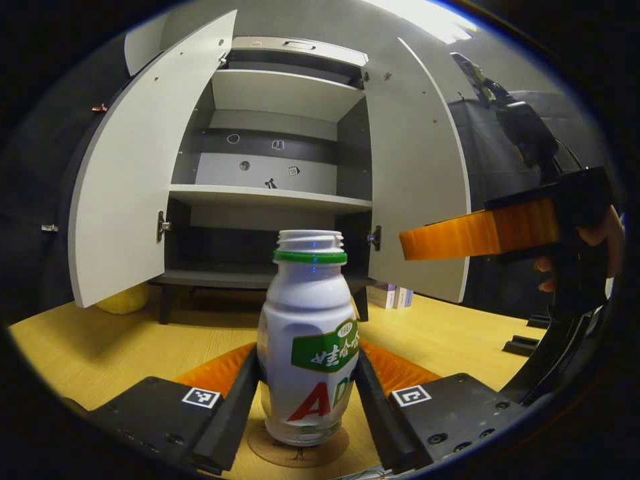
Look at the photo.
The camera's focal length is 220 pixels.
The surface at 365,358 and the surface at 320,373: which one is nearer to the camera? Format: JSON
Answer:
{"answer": "surface at 320,373"}
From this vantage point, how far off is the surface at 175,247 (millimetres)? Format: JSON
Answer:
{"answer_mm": 460}
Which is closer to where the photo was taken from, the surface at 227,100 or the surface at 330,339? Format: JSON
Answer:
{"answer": "surface at 330,339"}
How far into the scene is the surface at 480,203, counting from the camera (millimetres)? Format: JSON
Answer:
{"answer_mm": 866}
